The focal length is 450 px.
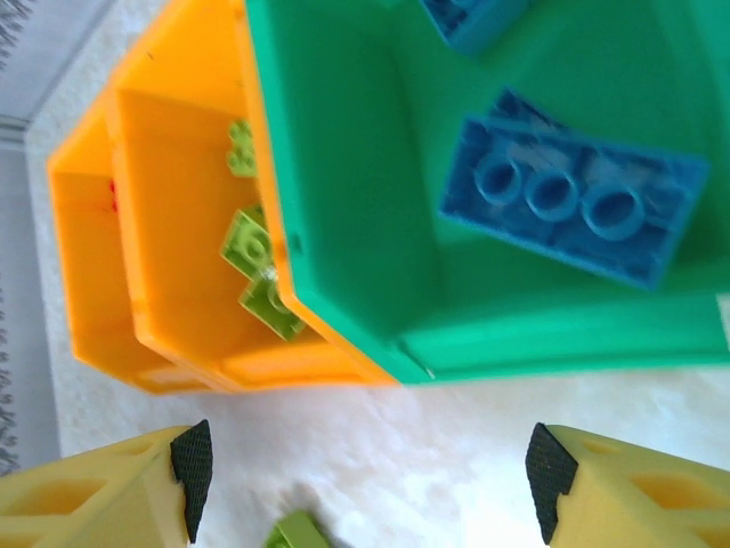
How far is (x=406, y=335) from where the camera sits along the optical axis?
0.160 metres

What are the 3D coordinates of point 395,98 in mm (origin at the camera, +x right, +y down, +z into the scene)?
(13, -78, 195)

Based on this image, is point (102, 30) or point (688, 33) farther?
point (102, 30)

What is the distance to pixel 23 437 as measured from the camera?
634 millimetres

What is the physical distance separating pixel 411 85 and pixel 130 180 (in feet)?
0.481

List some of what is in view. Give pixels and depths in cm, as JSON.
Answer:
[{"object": "blue lego", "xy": [570, 203], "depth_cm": 11.9}, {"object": "green bin", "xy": [342, 171], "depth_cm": 16.0}]

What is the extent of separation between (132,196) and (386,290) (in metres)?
0.145

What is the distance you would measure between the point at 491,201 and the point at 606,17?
8.2 centimetres

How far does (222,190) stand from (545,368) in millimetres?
203

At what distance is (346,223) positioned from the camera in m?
0.157

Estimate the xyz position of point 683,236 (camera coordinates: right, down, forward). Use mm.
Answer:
(101, -13, 141)

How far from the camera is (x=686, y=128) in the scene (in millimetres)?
139

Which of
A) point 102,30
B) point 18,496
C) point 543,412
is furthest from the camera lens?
point 102,30

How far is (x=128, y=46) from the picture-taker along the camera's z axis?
15.57 inches

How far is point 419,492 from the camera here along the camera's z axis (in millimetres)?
218

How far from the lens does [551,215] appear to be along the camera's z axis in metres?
0.122

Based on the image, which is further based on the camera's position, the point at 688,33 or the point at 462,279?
the point at 462,279

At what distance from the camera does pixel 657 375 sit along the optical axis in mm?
150
